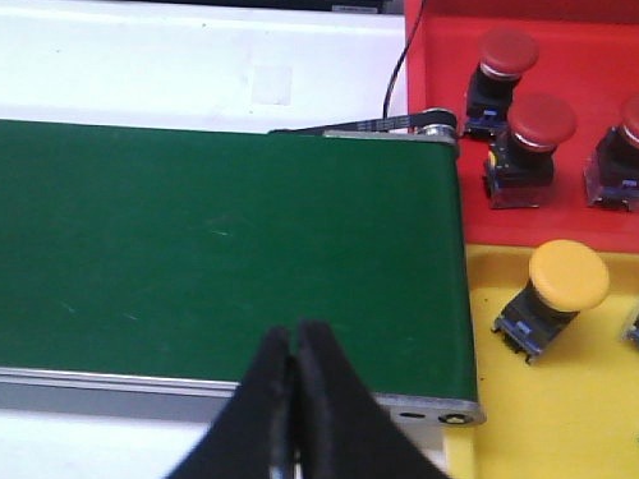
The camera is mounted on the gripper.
The belt near (166, 257) lies at roughly 0.324 meters from the camera.
From the look of it, the red tray near (435, 38) is 0.506 meters from the camera.
In camera coordinates, the spot at (362, 188) has a depth of 0.348 meters.
